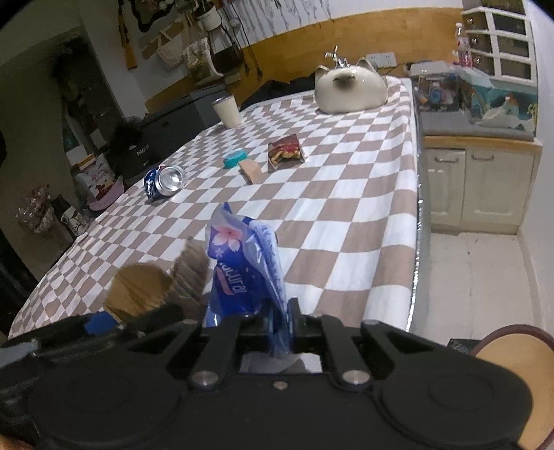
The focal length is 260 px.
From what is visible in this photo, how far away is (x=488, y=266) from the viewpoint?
0.89 metres

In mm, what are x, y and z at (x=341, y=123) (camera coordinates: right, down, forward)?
(119, -235, 473)

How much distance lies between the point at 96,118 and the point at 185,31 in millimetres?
1094

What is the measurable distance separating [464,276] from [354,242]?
100.8 centimetres

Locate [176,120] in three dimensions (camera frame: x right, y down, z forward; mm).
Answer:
(-752, -844, 1576)

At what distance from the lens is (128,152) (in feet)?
5.87

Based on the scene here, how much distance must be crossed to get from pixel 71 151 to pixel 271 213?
2.77m

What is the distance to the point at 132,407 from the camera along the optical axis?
0.04 meters

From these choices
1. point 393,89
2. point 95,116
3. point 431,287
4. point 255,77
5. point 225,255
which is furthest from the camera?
point 95,116

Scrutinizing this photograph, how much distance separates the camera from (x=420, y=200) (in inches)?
9.39

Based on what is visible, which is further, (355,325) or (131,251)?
(131,251)

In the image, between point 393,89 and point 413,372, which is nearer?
point 413,372

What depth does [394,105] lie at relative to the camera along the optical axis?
0.47 meters

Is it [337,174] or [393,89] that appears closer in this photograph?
[337,174]

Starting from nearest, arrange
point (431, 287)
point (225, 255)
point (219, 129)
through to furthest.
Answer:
point (225, 255) < point (219, 129) < point (431, 287)

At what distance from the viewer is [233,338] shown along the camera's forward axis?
0.08 metres

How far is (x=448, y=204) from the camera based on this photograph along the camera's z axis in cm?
99.8

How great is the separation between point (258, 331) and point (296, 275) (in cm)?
13.0

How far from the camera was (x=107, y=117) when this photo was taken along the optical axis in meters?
1.75

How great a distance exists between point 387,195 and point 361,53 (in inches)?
55.83

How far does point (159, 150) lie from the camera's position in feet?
6.07

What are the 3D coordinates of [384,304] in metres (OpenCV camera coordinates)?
(0.068, 0.043, 0.159)

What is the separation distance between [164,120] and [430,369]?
2.02m
